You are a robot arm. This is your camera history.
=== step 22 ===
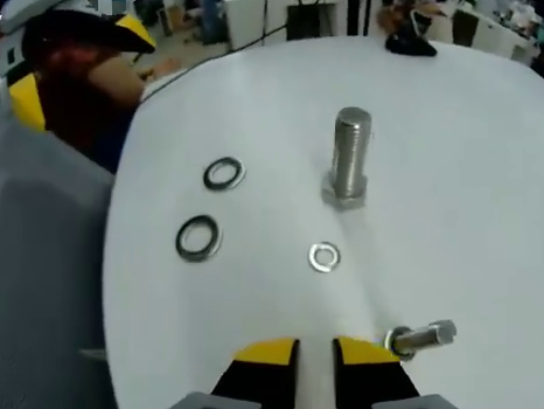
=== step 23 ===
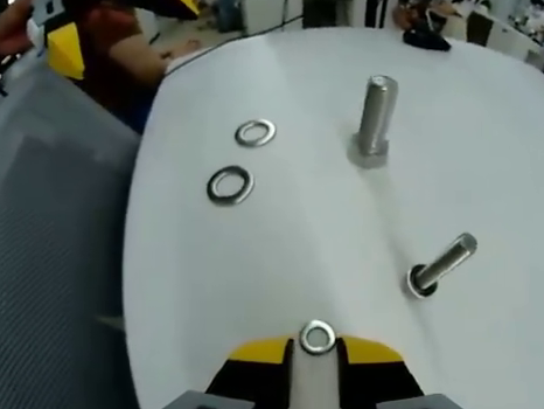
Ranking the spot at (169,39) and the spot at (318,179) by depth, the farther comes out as the spot at (169,39).
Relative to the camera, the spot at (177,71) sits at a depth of 34.3cm.
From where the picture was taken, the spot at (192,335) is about 12.5cm away.
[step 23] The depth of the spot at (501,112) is 21.1cm.
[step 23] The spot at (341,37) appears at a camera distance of 35.6cm.
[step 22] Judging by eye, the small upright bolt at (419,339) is 7.3cm from the camera.
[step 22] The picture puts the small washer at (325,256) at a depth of 14.6cm.
